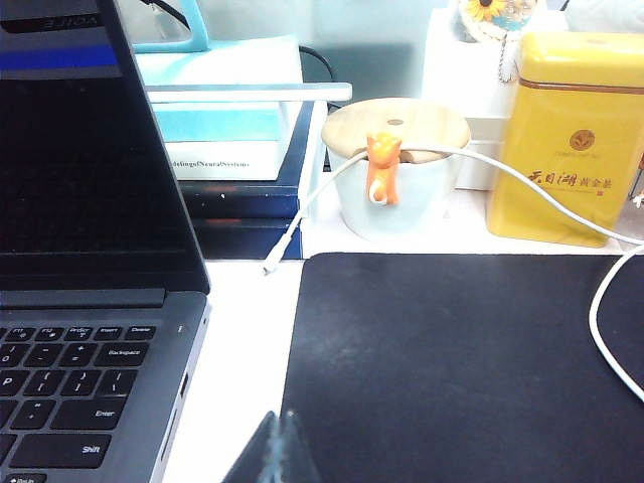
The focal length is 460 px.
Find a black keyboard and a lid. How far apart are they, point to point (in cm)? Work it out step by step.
Black keyboard: pixel (67, 379), depth: about 23.8 cm
Lid: pixel (419, 121), depth: about 33.3 cm
Offset in the image plane: about 25.6 cm
Depth offset = 33.3 - 23.8 = 9.5 cm
Distance = sqrt(offset in the image plane^2 + depth offset^2) = sqrt(25.6^2 + 9.5^2) = 27.3 cm
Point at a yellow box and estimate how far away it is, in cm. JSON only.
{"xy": [576, 126], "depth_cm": 29.2}
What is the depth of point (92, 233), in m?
0.256
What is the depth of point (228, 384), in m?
0.251
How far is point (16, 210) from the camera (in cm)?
24.4
